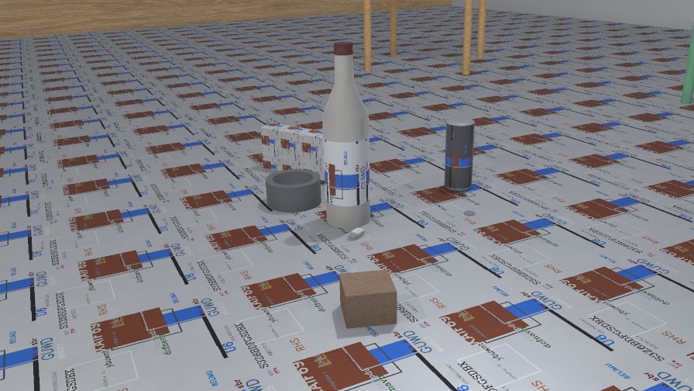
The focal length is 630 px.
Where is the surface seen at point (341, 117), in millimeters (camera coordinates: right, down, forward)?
(-9, -123, 1003)

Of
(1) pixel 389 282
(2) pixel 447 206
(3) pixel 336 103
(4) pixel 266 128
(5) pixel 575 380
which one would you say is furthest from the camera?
(4) pixel 266 128

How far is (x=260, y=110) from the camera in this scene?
189.4cm

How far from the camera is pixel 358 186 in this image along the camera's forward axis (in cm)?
104.7

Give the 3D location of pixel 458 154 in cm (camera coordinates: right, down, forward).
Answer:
(21.0, -7.6, 119.1)

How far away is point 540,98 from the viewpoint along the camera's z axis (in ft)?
6.348

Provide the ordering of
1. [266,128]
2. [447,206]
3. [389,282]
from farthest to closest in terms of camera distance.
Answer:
[266,128]
[447,206]
[389,282]

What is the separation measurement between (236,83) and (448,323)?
170.4cm

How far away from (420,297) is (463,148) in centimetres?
42.1

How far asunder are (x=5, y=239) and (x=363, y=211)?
60.5 centimetres

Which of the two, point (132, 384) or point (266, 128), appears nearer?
point (132, 384)

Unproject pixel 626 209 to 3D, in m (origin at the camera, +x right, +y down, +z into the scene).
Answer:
(0.490, 0.024, 1.113)

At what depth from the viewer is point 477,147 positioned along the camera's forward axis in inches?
58.25

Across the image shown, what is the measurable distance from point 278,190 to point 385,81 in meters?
1.233

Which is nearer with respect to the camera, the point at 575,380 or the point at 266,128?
the point at 575,380

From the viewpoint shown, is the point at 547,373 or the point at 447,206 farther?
the point at 447,206

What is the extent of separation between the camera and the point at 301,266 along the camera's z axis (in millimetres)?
944

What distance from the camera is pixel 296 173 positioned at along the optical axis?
1.208 metres

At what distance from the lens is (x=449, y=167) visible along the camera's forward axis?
1.209 meters

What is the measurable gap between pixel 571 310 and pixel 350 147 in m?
0.416

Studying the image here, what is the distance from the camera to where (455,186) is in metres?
1.215

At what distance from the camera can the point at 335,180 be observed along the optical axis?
1043mm

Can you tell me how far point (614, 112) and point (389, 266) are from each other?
1117 millimetres
